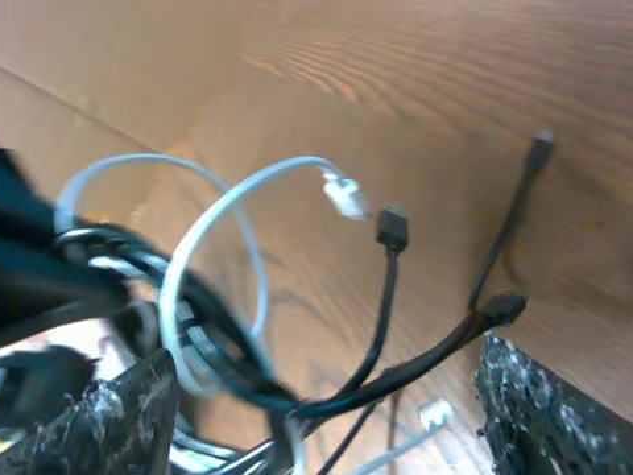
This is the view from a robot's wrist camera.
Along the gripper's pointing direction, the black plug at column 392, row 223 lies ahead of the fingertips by 11.1 cm.
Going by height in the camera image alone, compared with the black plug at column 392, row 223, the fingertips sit lower.
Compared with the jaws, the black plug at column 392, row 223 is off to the right.
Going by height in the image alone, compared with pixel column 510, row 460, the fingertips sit higher.
